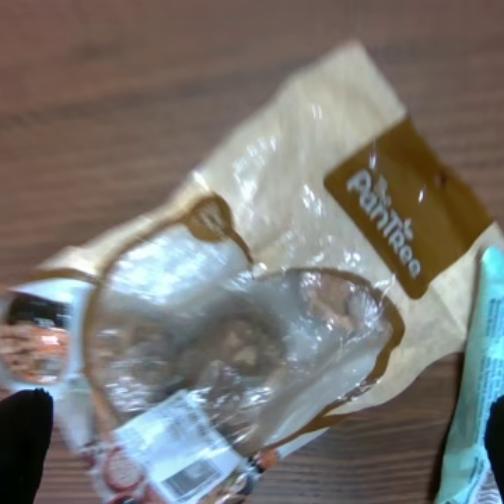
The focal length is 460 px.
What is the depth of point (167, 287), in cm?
20.4
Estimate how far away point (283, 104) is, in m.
0.205
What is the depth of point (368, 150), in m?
0.204
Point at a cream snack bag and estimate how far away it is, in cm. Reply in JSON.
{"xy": [258, 308], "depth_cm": 20.5}
